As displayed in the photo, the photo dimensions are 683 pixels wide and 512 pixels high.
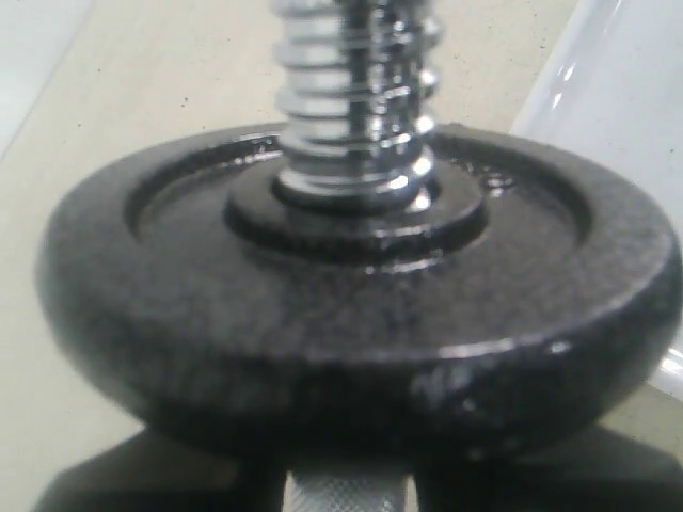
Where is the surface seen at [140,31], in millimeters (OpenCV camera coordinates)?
(-164, -166, 437)

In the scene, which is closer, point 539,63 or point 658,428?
point 658,428

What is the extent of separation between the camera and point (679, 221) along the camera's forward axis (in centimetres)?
21.6

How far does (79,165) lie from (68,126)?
0.047m

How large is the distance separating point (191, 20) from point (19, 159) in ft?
0.640

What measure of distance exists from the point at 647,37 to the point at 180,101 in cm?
29.4

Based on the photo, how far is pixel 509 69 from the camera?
0.899 ft

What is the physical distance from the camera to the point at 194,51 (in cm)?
39.7

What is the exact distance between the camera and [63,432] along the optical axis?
0.333 meters

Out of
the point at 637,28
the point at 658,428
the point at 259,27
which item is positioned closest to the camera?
the point at 658,428

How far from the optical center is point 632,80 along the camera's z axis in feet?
0.793

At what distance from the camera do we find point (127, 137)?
40.1 cm

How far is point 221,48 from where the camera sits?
38.4 cm

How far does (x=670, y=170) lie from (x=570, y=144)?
0.137 ft

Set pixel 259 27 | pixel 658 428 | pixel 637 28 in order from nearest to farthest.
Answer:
1. pixel 658 428
2. pixel 637 28
3. pixel 259 27

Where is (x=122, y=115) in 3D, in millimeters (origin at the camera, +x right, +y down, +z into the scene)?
(-169, -91, 412)

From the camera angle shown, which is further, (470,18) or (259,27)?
(259,27)

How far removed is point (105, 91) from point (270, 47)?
161 mm

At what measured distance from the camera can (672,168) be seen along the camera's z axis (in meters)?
0.223

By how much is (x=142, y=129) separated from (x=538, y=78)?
28.0 centimetres

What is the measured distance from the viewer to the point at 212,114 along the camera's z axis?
14.41 inches

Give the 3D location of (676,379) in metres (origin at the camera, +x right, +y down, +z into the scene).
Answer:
(0.128, 0.056, 0.202)

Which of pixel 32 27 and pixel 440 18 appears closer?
pixel 440 18
